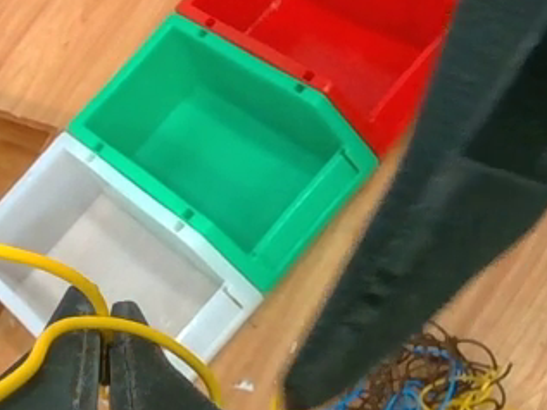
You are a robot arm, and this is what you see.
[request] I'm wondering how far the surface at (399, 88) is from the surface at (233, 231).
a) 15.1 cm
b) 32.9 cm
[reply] a)
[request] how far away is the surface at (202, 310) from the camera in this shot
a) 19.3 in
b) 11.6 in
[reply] a)
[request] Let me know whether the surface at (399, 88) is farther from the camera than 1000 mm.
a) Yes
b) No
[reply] b)
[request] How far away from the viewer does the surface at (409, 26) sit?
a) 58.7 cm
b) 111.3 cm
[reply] a)
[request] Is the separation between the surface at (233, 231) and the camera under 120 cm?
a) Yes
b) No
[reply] a)
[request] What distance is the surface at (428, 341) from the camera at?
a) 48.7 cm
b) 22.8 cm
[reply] a)
